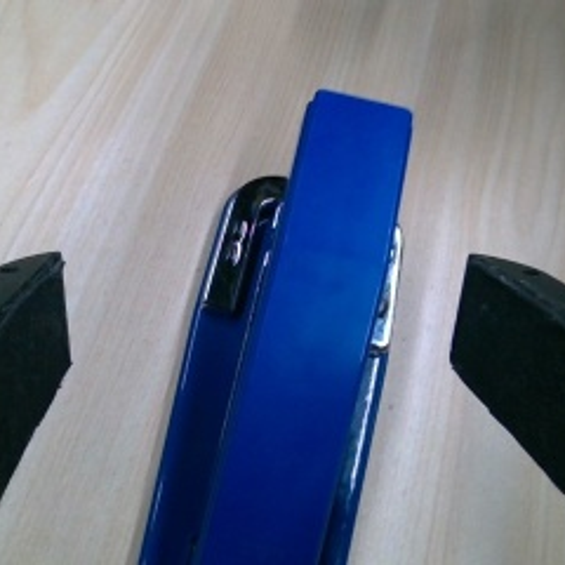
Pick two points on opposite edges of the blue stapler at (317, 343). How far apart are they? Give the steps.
Actual size ≈ 5.4 cm
Endpoints: (194, 319), (385, 357)
Size in pixels = √((385 − 194)² + (357 − 319)²) = 195 px
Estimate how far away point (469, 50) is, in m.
0.202
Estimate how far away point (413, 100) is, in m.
0.191
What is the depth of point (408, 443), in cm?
14.6
